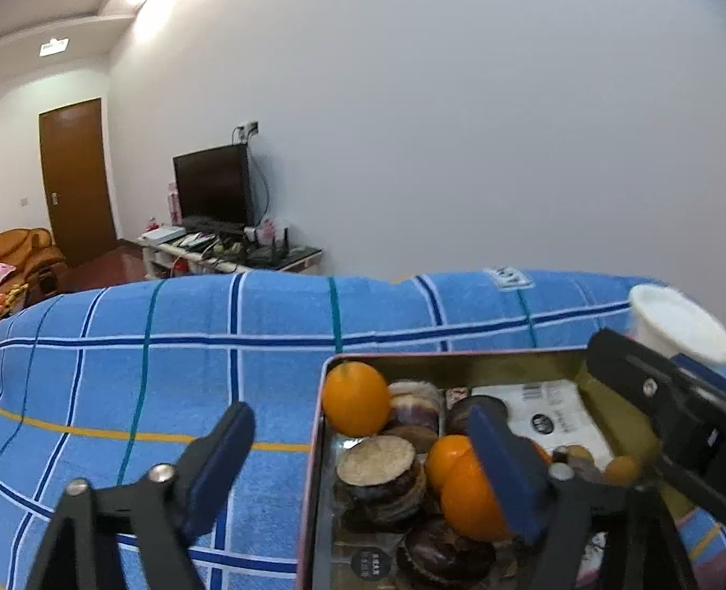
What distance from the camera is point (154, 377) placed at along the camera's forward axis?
20.7 cm

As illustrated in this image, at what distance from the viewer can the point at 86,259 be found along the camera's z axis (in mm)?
2988

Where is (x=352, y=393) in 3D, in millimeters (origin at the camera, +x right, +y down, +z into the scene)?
(-5, 47, 153)

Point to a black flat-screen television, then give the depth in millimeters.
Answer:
(213, 184), 1621 millimeters

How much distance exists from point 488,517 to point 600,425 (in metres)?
0.164

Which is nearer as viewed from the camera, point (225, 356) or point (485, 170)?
point (225, 356)

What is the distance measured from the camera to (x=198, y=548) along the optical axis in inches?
4.40

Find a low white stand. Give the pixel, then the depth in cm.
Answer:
(193, 259), 153.5 cm

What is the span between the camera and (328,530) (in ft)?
0.435

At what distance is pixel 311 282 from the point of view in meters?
0.259

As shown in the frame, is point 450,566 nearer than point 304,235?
Yes

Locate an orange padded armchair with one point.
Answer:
[18,246]

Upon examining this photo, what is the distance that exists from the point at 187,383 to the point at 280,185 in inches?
59.10

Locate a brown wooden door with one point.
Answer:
(78, 181)

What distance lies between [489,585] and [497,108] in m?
1.166

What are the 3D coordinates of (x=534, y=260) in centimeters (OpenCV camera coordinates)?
(59.4, -12.8, 102.4)

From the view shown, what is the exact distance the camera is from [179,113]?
1.815 m

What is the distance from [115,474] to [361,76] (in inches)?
54.61

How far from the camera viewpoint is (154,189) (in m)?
2.373

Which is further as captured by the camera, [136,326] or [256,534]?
[136,326]

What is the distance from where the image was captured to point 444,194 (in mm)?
1125
